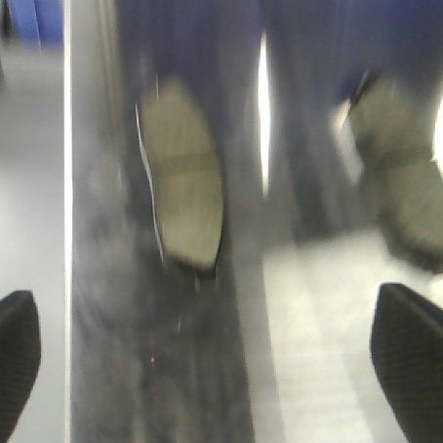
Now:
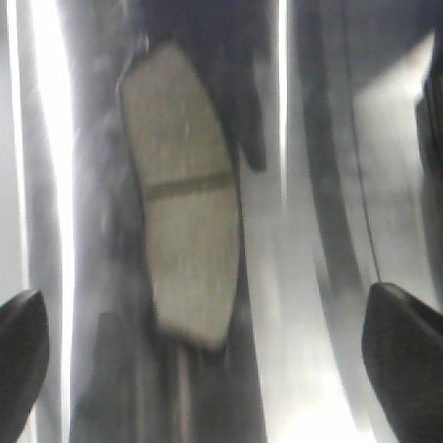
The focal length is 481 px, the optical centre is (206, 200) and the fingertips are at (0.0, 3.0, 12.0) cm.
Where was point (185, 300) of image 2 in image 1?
[185, 235]
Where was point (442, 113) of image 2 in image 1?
[360, 125]
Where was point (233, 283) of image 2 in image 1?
[219, 226]
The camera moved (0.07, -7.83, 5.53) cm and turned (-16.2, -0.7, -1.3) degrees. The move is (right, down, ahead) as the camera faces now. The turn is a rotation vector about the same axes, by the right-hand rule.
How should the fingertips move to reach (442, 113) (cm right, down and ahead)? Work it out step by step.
In image 1: (360, 125)
Lens distortion: small
With the camera's turn undone = (360, 125) rotated by (16.2, 0.7, 1.3) degrees = (384, -21)
Disparity in y = -21 - 113 = -134 px
Pixels from centre = -21 - 200 = -221 px
Depth = (focal length * move down - pixels from centre * move ahead) / disparity = (481 * (-7.83) - (-221) * 5.53) / (-134) = (-3766.23 - (-1222.13)) / (-134) = -2544.1 / (-134) = 19.0 cm
Right of the camera = (x - centre x) * depth / focal length = (442 - 206) * 19.0 / 481 = 9.3 cm
Down from the camera = (y - centre y) * depth / focal length = (113 - 200) * 19.0 / 481 = -3.4 cm
Offset = (right, down, depth) - fingertips = (9.3, -3.4, 19.0) - (0.0, 3.0, 12.0) = (9.3, -6.4, 7.0) cm
Between the fingers? no
